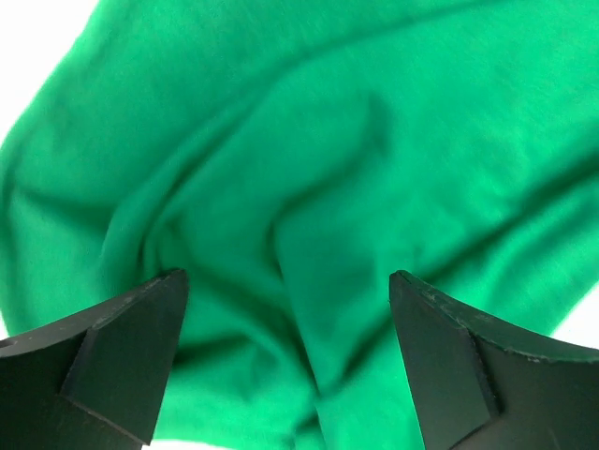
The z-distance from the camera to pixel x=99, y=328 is 84 mm.
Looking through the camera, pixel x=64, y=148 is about 127 mm away.
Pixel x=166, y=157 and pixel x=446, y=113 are 109 mm apart.
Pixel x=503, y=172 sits 154 mm from the camera.
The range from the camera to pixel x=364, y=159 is 146 mm.
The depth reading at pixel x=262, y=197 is 145 mm.
